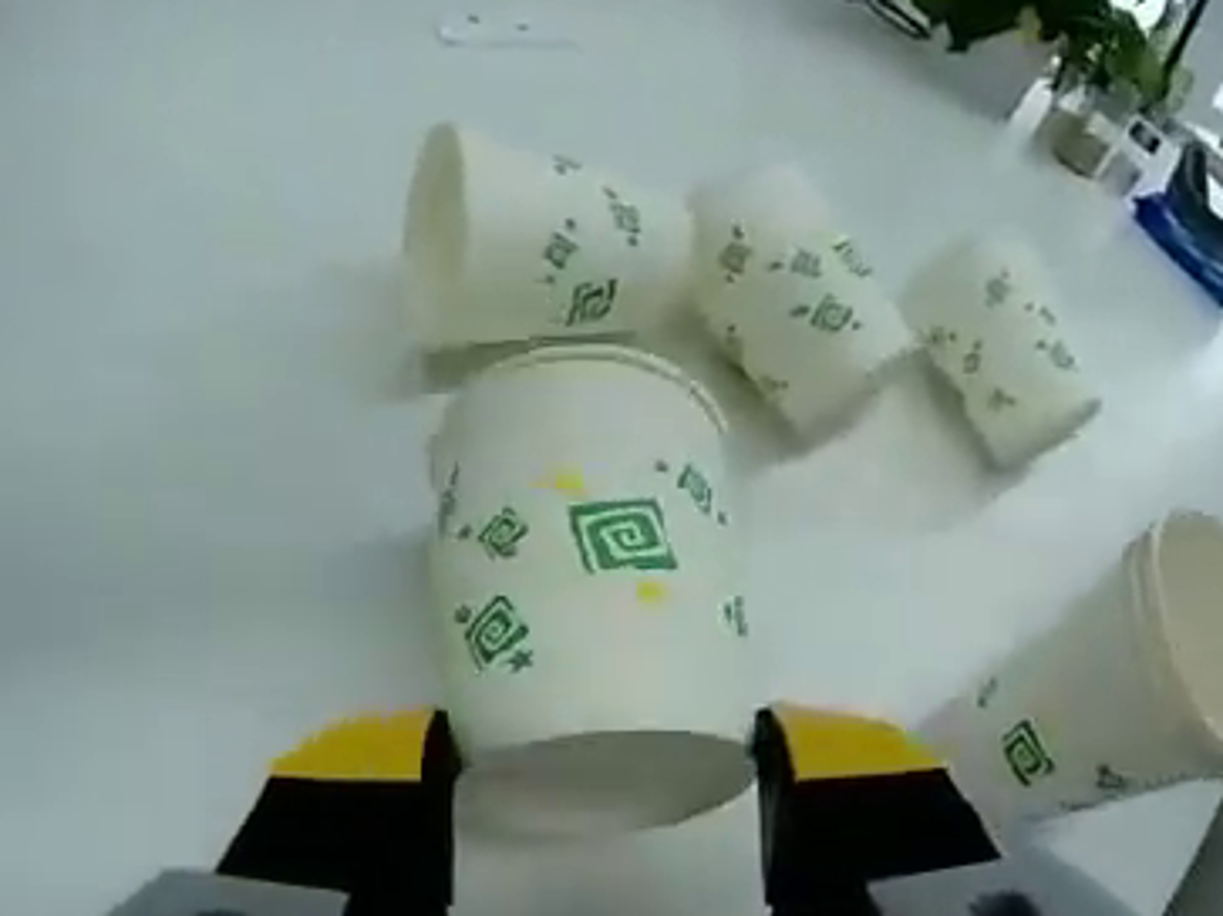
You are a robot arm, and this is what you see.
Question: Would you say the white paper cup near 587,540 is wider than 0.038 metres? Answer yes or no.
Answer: yes

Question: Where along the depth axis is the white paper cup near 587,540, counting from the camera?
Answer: 0.111 metres

